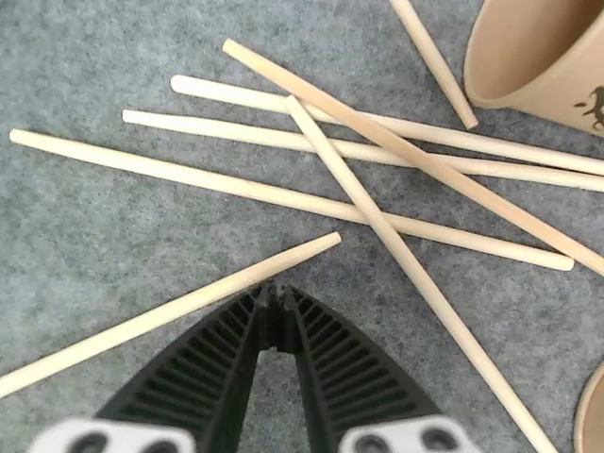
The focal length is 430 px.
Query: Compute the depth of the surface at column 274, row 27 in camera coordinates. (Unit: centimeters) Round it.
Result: 16 centimeters
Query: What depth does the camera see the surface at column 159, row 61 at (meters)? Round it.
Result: 0.15 meters
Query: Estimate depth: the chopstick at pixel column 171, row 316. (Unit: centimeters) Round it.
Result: 14 centimeters
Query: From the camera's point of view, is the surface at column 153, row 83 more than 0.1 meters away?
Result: yep
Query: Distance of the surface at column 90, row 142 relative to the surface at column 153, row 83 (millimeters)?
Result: 30 millimeters
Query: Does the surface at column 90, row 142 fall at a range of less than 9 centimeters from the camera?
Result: nope
